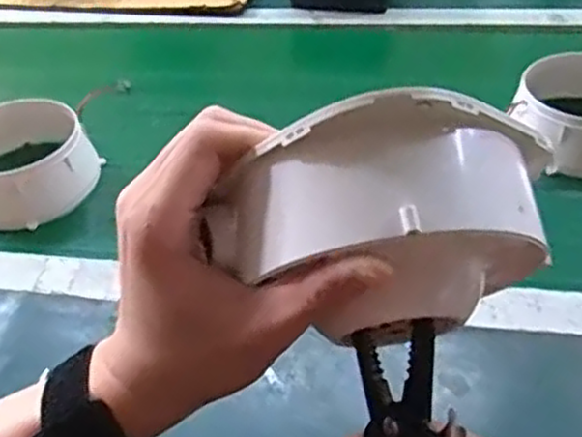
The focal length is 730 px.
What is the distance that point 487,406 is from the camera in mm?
443

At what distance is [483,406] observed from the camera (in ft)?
1.455

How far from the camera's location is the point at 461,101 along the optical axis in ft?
0.860

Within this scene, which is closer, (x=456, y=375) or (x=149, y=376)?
(x=149, y=376)

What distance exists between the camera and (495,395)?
449 millimetres

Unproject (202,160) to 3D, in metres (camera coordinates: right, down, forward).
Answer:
(-0.034, -0.022, 0.279)

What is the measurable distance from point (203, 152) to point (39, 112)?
44.7cm

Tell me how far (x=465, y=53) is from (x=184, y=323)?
0.621 metres

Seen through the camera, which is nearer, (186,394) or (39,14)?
(186,394)

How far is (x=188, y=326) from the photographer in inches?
11.11

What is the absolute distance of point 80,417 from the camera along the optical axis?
300 millimetres

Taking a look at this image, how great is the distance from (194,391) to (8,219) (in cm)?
35.3

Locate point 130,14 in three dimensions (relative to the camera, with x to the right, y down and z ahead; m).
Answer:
(-0.197, -0.251, 0.884)

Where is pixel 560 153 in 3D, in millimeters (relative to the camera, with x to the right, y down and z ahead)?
(219, -53, 602)

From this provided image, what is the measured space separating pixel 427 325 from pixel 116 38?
2.278 feet

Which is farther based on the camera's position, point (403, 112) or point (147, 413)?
point (147, 413)

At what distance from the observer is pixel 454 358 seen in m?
0.466

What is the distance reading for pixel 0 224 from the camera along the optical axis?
0.597m

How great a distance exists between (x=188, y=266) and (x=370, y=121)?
8.7 cm

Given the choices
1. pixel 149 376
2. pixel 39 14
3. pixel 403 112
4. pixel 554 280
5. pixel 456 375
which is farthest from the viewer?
pixel 39 14

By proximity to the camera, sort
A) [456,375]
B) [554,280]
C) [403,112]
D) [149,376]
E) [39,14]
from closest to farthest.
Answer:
1. [403,112]
2. [149,376]
3. [456,375]
4. [554,280]
5. [39,14]

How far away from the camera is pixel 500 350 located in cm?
46.9

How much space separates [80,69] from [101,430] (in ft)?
2.114
